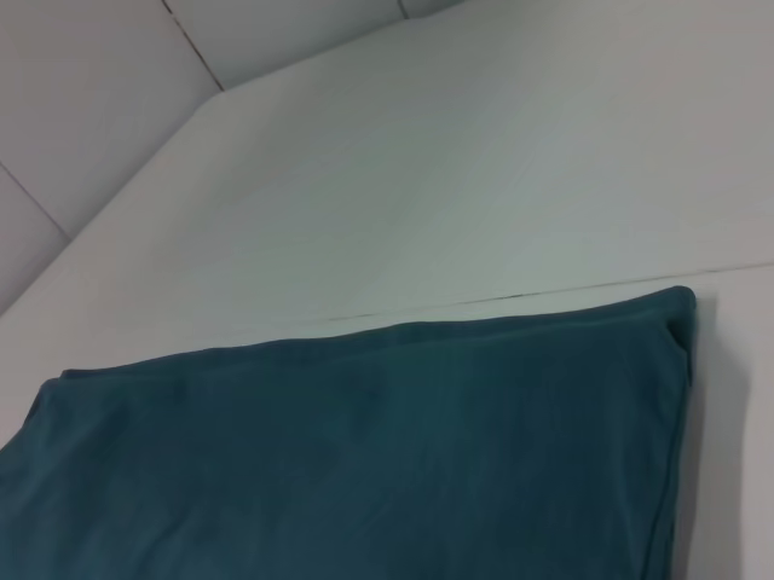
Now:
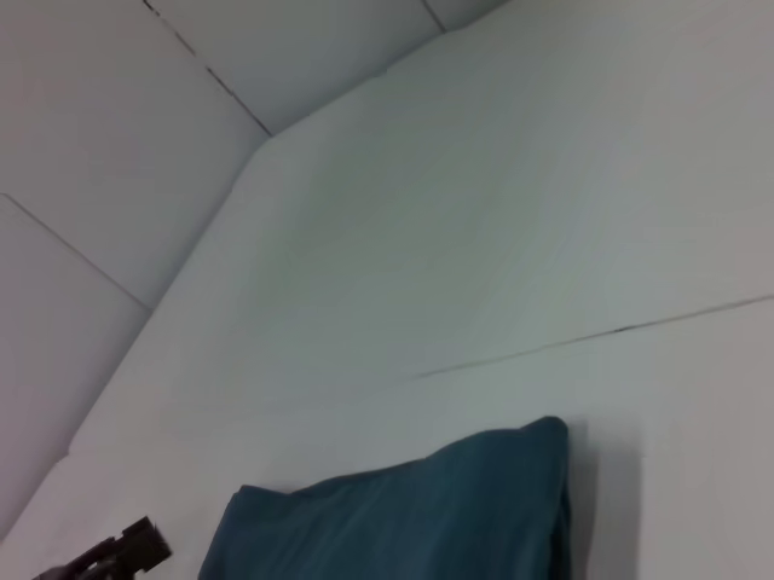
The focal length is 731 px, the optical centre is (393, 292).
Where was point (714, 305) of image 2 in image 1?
[589, 285]
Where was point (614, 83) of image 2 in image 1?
[548, 87]
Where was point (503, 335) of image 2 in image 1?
[405, 293]
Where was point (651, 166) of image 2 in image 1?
[563, 162]
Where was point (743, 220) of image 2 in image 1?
[629, 217]
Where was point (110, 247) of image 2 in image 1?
[39, 169]
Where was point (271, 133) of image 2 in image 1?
[223, 88]
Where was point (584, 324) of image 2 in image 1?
[477, 291]
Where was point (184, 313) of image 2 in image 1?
[104, 246]
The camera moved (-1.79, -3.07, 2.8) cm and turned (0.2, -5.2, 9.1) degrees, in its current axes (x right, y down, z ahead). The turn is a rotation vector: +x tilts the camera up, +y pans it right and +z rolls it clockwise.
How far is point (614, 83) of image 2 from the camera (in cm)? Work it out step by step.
Same point in image 1: (548, 87)
Lens distortion: small
Without the rotation = (548, 87) rotated by (-0.2, 5.2, -9.1) degrees = (583, 58)
Shift in x = 583 - 614 = -31 px
Pixels from centre = 583 - 393 = 190 px
Depth = (focal length · move right - pixels from centre · move ahead) / shift = (731 · (-1.79) - 190 · 2.8) / (-31) = (-1308.49 - 532) / (-31) = -1840.49 / (-31) = 59.4 cm
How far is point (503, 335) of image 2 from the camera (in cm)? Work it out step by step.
Same point in image 1: (405, 293)
Lens distortion: small
Without the rotation = (405, 293) rotated by (-0.2, 5.2, -9.1) degrees = (472, 288)
Shift in y = 288 - 335 = -47 px
Pixels from centre = 288 - 292 = -4 px
Depth = (focal length · move down - pixels from centre · move ahead) / shift = (731 · (-3.07) - (-4) · 2.8) / (-47) = (-2244.17 - (-11.2)) / (-47) = -2232.97 / (-47) = 47.5 cm
